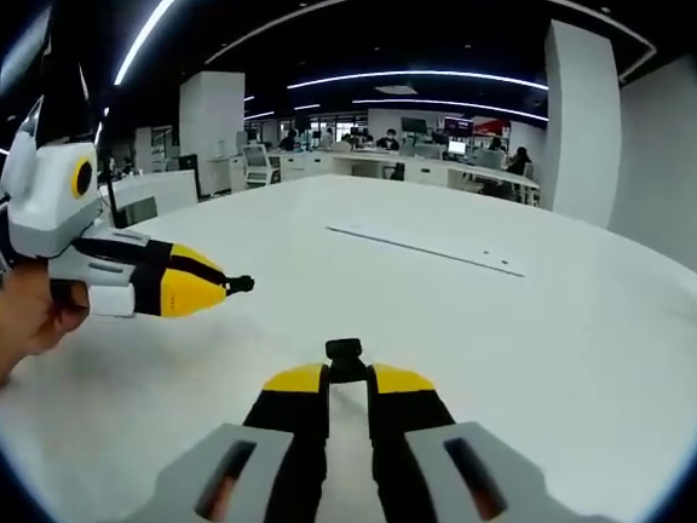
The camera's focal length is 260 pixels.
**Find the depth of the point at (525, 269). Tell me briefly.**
Roughly 275 millimetres.

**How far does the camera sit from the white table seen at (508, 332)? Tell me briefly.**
Maybe 177 millimetres.

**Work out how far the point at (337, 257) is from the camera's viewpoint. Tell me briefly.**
300 millimetres.

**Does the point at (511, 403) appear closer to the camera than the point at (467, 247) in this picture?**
Yes

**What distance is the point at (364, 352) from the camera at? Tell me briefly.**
Looks like 167 millimetres.

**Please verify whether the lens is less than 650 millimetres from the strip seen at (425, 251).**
Yes

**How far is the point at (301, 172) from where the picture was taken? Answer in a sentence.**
The depth is 2848 millimetres.

